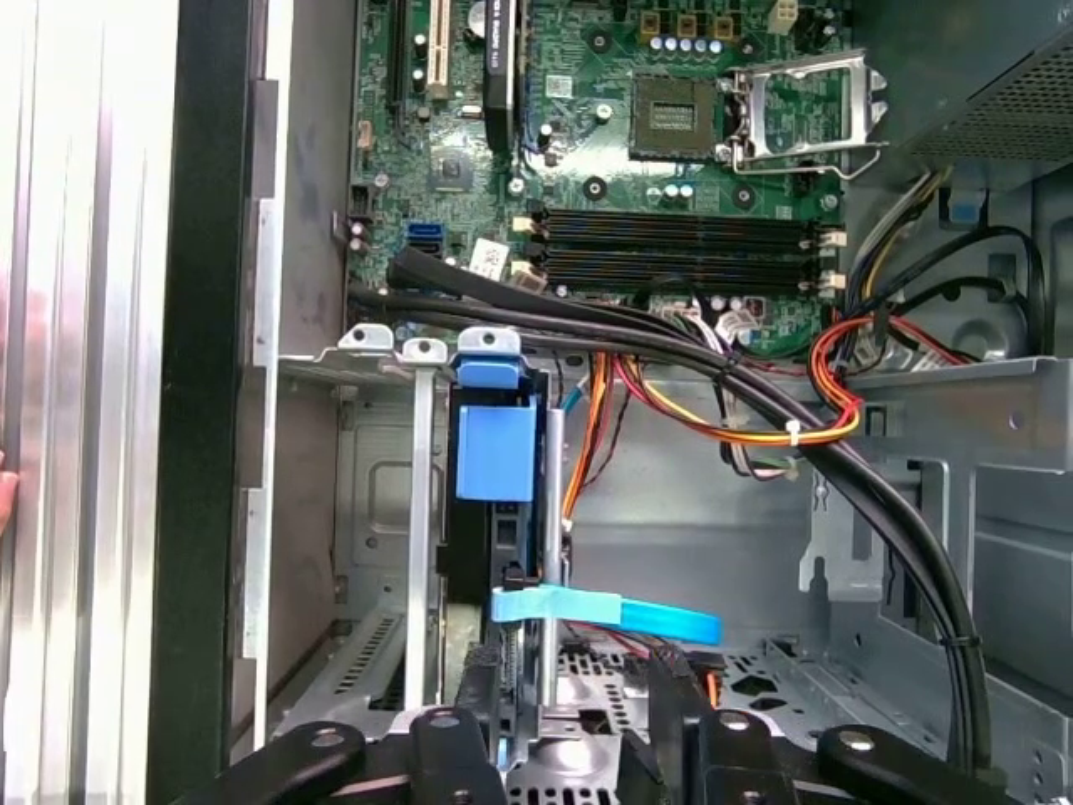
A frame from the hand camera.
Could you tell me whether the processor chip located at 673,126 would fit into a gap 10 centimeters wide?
yes
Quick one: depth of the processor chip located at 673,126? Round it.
That's 33 centimeters.
